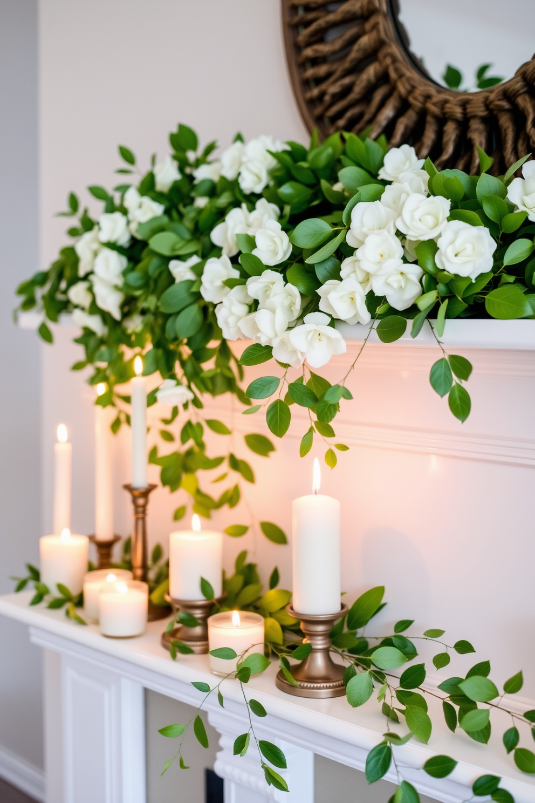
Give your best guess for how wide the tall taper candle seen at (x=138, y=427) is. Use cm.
The span of the tall taper candle seen at (x=138, y=427) from edge to edge is 2.4 centimetres.
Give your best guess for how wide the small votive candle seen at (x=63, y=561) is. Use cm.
The span of the small votive candle seen at (x=63, y=561) from edge to edge is 8.3 centimetres.
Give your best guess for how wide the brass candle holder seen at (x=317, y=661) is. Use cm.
The span of the brass candle holder seen at (x=317, y=661) from edge to edge is 9.2 centimetres.
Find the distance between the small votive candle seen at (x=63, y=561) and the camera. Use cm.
From the viewpoint of this photo, the small votive candle seen at (x=63, y=561) is 196.4 centimetres away.
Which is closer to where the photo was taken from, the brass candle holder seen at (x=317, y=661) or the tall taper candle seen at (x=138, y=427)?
Looking at the brass candle holder seen at (x=317, y=661) and the tall taper candle seen at (x=138, y=427), the camera sits closer to the brass candle holder.
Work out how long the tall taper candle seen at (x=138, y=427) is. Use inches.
Measured along its longest side, the tall taper candle seen at (x=138, y=427) is about 8.7 inches.
